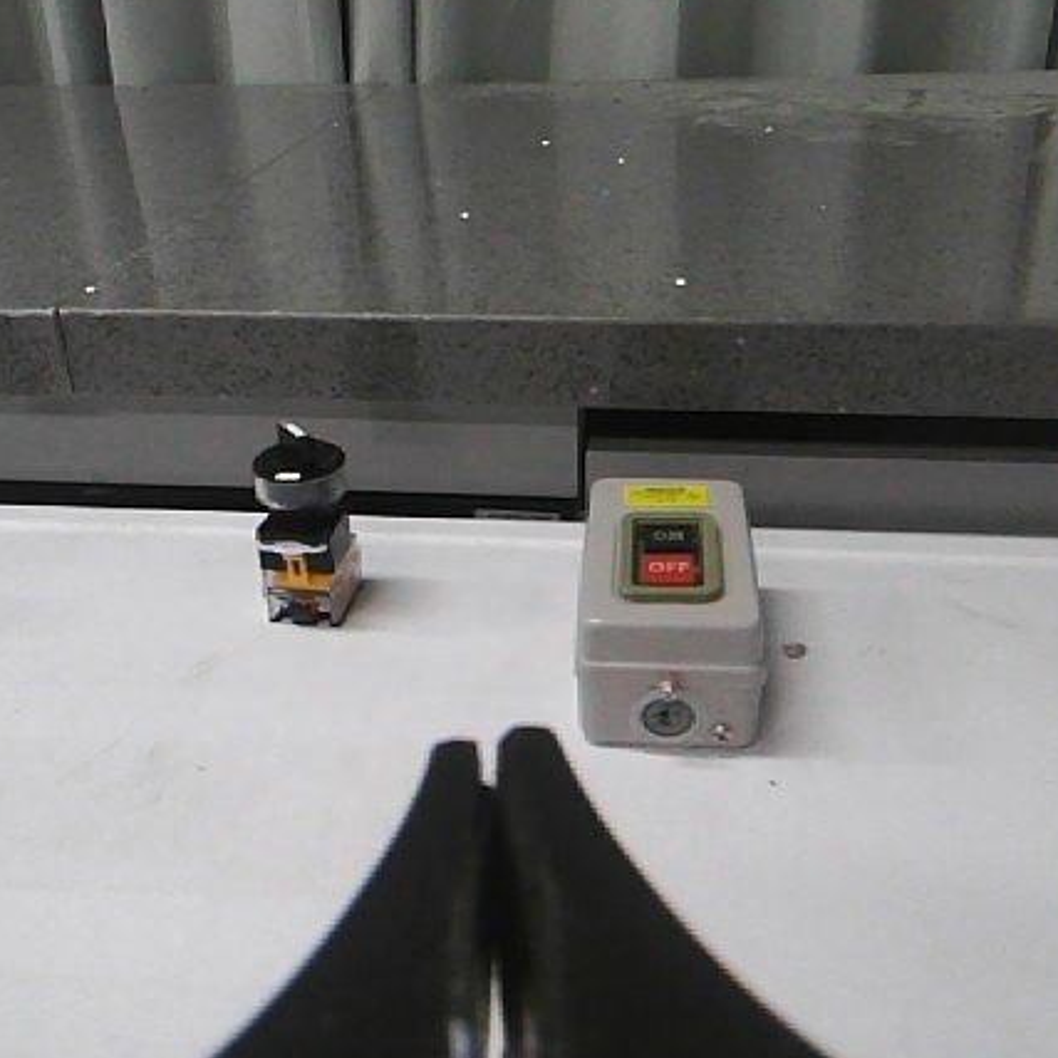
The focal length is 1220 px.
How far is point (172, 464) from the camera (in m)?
0.56
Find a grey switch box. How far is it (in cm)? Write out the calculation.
Position in the image: (670, 660)
Endpoints: (582, 611), (760, 615)
Apparent size = √((760 - 582)² + (615 - 611)²) = 178 px
Real size ≈ 5.5 cm
Depth = focal length · real size / apparent size = 1220 · 5.5 / 178 = 37.7 cm
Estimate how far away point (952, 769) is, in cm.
38.4
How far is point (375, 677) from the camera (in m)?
0.44
